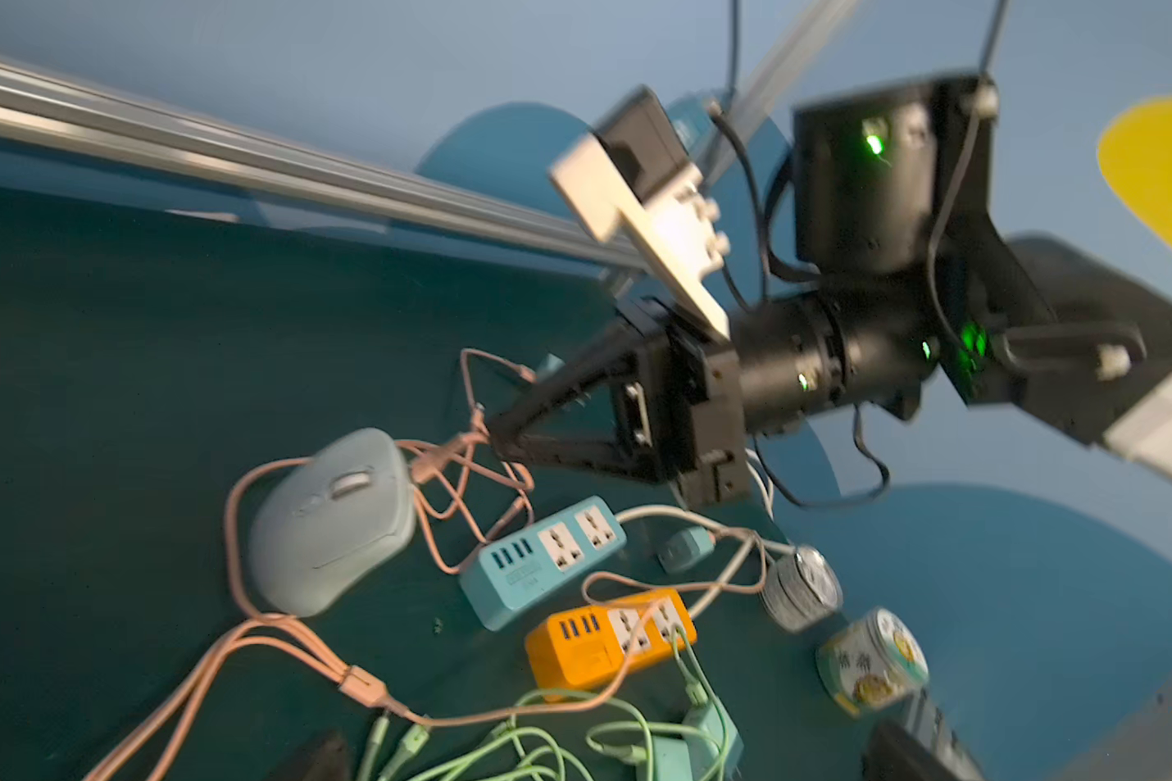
Quick check: width of the mouse at [335, 519]? 0.057 m.
Is the mouse at [335, 519] farther from the camera than the blue power strip at [532, 560], or is it the other way around? The blue power strip.
